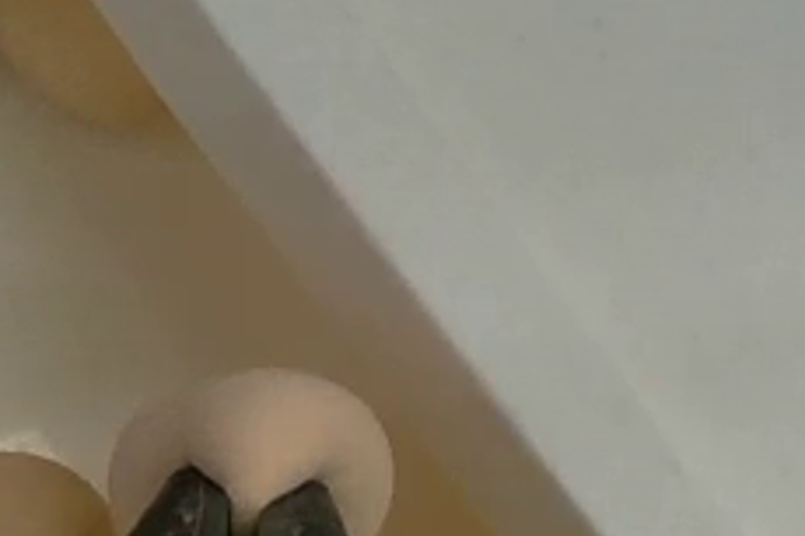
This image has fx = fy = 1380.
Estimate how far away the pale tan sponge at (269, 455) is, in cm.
15.4
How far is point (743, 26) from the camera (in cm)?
20.0
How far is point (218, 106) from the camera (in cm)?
16.5
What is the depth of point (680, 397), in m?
0.180
